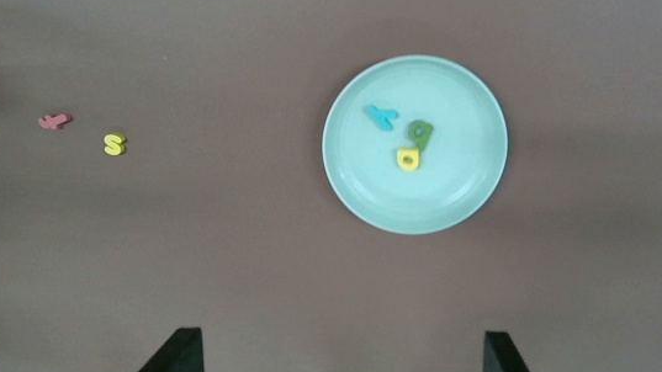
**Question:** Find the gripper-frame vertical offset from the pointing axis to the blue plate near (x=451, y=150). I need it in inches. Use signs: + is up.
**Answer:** 1.4

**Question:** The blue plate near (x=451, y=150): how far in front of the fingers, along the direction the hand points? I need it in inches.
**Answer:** 14.6

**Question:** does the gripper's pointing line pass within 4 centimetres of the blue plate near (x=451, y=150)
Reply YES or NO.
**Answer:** NO

